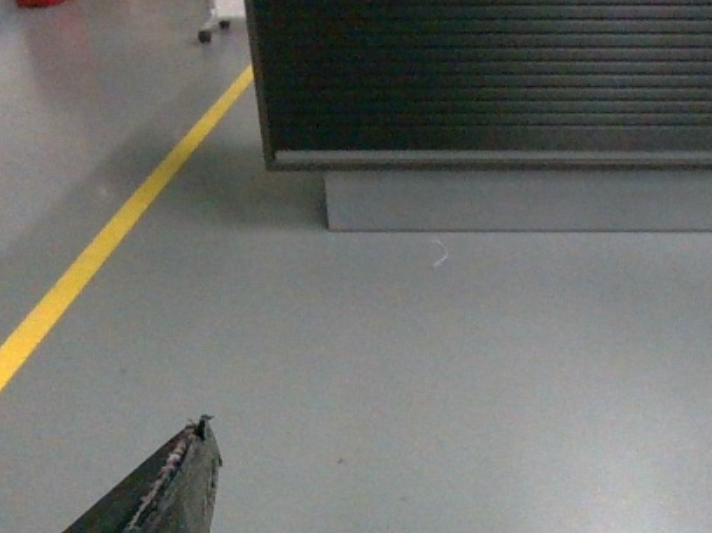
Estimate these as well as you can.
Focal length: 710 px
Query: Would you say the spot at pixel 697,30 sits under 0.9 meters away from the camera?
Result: no
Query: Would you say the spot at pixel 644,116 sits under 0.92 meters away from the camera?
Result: no
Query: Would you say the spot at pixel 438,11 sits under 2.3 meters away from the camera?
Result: yes
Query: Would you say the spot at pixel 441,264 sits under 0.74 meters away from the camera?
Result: no
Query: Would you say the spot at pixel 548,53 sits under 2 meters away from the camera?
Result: yes
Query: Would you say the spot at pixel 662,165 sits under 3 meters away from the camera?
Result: yes
